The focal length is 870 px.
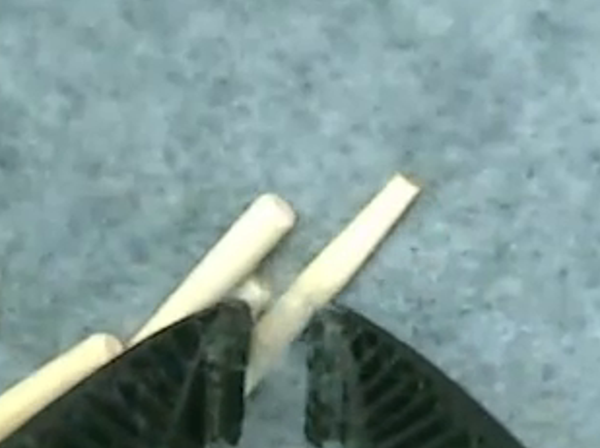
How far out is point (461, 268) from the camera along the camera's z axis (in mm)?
111

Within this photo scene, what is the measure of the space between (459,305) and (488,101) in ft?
0.092

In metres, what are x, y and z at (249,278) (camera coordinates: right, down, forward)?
(-0.006, 0.007, 0.113)

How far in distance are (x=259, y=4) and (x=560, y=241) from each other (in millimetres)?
47

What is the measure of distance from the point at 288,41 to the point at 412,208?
0.026 metres

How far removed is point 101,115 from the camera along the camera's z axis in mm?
103

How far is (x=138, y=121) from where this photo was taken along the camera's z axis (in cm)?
10.3

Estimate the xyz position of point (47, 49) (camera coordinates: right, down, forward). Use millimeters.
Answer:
(-29, -20, 100)

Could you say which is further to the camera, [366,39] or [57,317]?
[57,317]

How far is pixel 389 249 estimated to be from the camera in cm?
11.0

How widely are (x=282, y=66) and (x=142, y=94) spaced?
0.017 m

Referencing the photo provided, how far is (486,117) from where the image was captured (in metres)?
0.101

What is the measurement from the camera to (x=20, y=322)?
0.118 meters

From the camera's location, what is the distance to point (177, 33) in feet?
0.321

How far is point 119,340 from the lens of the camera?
0.119 meters

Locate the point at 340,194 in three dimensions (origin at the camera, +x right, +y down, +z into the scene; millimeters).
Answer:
(5, -4, 107)

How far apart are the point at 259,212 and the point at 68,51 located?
2.9 centimetres

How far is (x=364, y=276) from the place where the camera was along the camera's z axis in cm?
11.2

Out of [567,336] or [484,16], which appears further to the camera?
[567,336]

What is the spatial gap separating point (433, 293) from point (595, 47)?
37 millimetres
